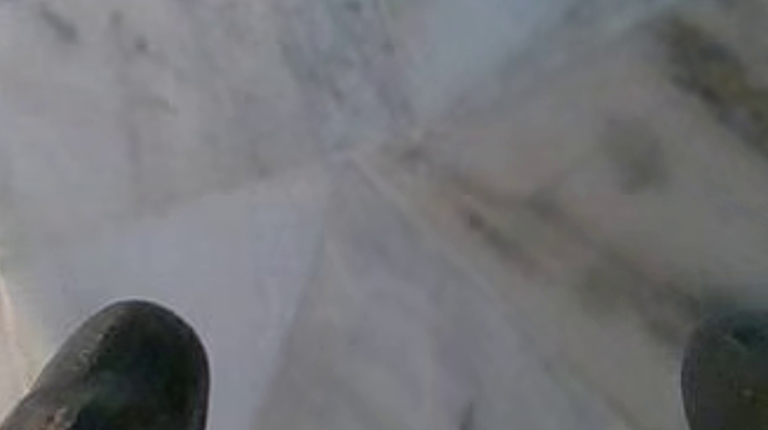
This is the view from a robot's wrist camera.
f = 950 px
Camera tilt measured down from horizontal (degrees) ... 79
